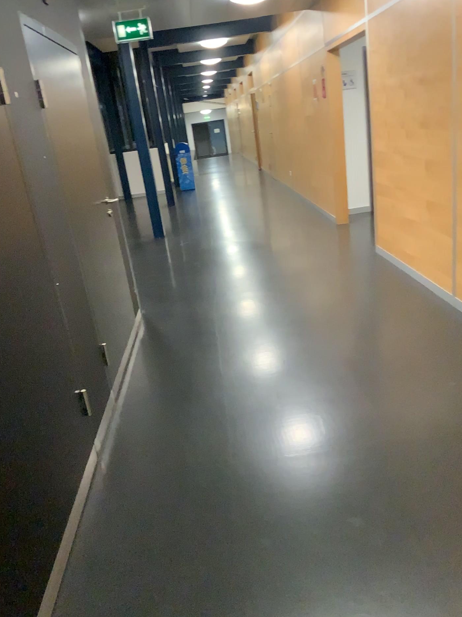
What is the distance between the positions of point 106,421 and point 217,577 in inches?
48.1

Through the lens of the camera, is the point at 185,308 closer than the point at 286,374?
No

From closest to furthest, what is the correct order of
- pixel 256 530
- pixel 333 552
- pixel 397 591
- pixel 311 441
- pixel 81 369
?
pixel 397 591
pixel 333 552
pixel 256 530
pixel 311 441
pixel 81 369

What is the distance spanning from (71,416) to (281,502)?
3.15 feet

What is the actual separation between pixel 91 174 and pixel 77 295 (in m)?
1.02

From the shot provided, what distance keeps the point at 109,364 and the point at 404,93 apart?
284 centimetres

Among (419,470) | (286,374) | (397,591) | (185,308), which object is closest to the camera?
(397,591)

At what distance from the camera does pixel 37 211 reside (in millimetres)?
2214

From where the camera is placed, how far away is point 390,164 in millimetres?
4362

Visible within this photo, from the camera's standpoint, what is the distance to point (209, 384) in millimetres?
3027

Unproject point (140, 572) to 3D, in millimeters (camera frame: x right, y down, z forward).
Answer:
(-307, 899, 1804)

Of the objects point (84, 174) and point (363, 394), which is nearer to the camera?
point (363, 394)

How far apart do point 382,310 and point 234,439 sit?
67.2 inches

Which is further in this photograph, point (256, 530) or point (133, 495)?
point (133, 495)

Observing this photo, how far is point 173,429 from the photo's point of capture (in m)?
2.64

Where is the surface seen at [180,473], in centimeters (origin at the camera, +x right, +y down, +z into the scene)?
(-22, 72, 229)

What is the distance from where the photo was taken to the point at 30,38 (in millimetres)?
2436

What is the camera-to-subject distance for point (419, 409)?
8.18 feet

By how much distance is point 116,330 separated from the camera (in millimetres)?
3735

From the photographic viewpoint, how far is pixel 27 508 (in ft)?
5.44

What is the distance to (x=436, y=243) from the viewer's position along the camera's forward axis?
357cm

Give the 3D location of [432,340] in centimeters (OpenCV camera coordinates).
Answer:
(120, 19, 314)

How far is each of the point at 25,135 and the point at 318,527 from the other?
1952 millimetres
